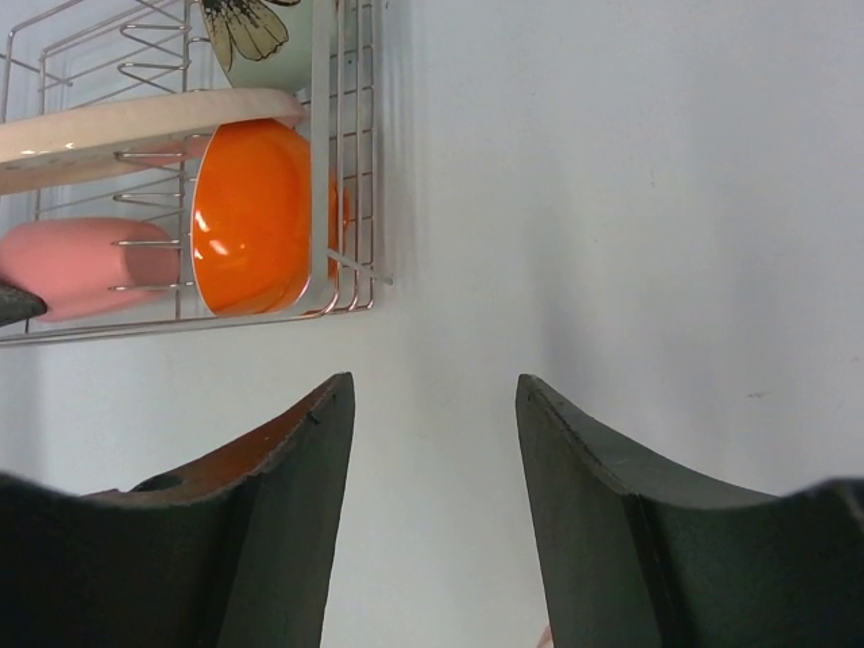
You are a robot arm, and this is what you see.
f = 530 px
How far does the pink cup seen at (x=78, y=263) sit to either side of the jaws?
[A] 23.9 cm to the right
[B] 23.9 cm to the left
[B] 23.9 cm to the left

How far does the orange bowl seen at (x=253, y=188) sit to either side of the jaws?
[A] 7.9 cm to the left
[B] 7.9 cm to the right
[A] 7.9 cm to the left

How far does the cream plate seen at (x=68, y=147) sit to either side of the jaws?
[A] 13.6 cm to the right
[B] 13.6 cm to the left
[B] 13.6 cm to the left

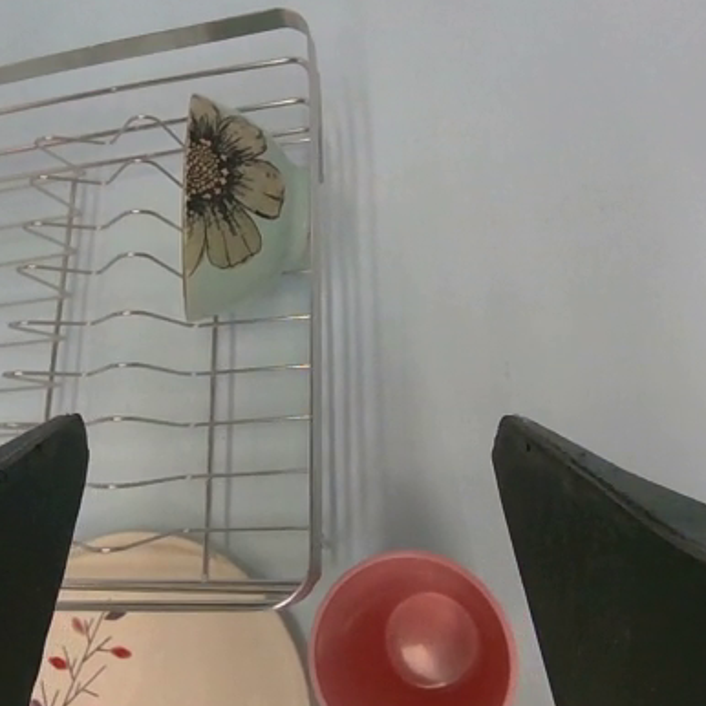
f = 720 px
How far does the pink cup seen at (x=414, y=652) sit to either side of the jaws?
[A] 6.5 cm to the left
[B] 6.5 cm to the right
[B] 6.5 cm to the right

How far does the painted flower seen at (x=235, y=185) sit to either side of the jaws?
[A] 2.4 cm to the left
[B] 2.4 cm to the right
[A] 2.4 cm to the left

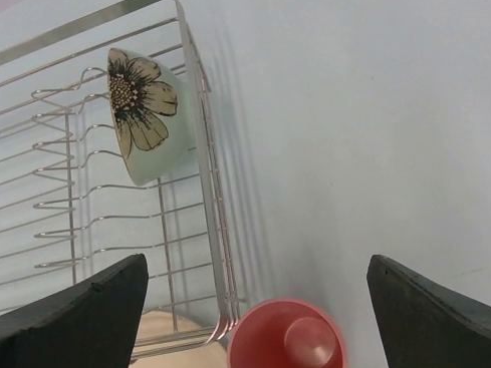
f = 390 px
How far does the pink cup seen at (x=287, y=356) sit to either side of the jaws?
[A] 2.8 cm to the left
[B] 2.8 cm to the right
[B] 2.8 cm to the right

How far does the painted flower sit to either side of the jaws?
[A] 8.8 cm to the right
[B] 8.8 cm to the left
[B] 8.8 cm to the left

